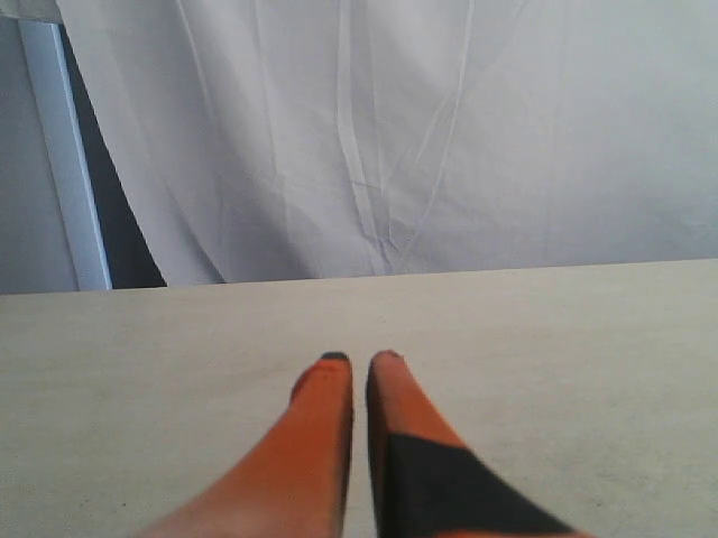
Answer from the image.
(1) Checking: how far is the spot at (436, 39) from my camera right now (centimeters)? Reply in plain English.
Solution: Seen from the camera, the spot at (436, 39) lies at a depth of 70.7 cm.
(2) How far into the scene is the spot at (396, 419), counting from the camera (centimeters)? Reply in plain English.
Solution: The spot at (396, 419) lies at roughly 8.7 cm from the camera.
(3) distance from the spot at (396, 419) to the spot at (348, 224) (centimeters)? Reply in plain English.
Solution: A string stretched from the spot at (396, 419) to the spot at (348, 224) would measure 69.9 cm.
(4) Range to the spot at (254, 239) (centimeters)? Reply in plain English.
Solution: The spot at (254, 239) sits 78.3 cm from the camera.
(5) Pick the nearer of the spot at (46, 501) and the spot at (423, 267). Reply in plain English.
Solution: Of the spot at (423, 267) and the spot at (46, 501), the one nearer the lens is the spot at (46, 501).
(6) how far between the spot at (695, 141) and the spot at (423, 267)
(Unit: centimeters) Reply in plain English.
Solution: The distance from the spot at (695, 141) to the spot at (423, 267) is 40.9 cm.
